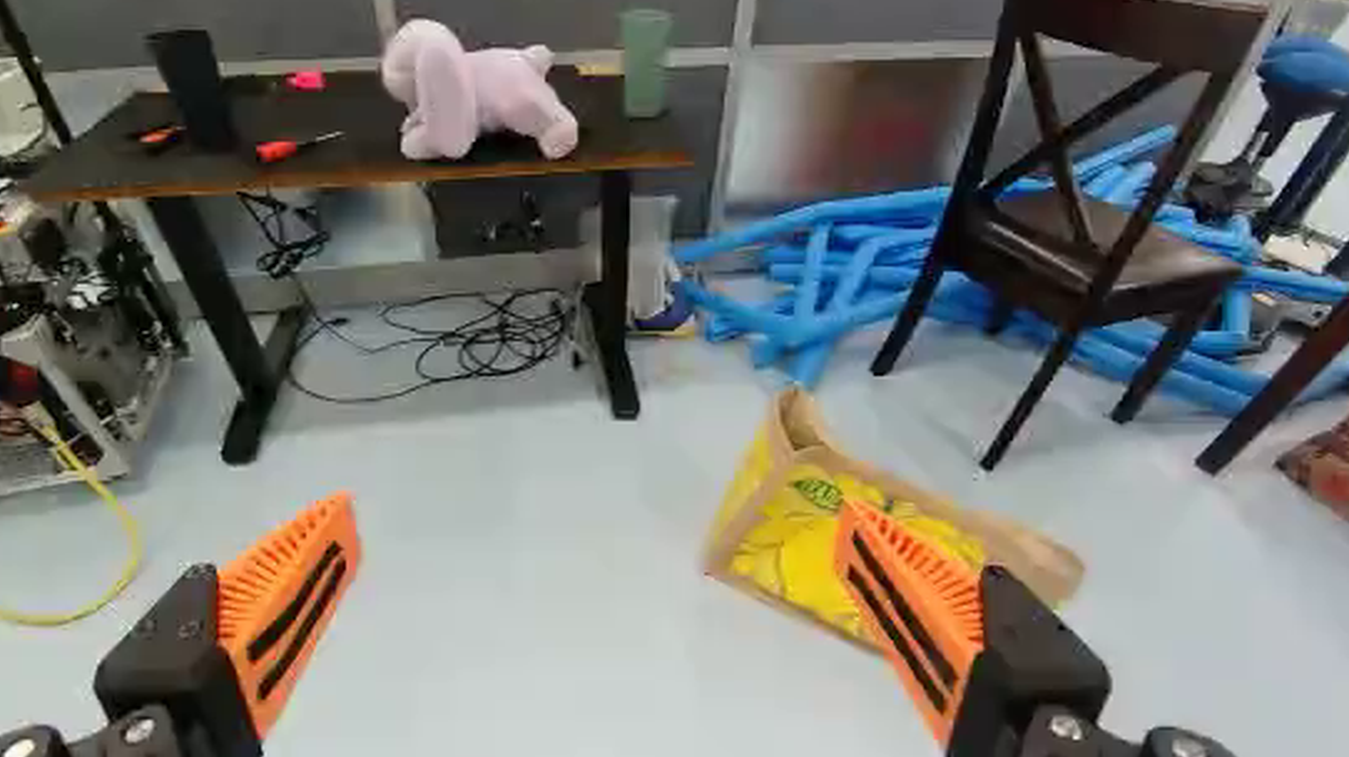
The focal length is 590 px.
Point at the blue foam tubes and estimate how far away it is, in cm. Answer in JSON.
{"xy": [835, 282], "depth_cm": 173.8}
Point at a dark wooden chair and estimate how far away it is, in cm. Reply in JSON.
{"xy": [1113, 250], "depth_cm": 100.3}
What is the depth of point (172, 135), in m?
1.01
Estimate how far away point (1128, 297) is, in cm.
111.8
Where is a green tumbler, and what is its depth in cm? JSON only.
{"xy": [648, 58], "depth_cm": 107.4}
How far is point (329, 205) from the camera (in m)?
1.60
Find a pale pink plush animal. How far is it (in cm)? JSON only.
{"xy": [486, 95], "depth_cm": 93.3}
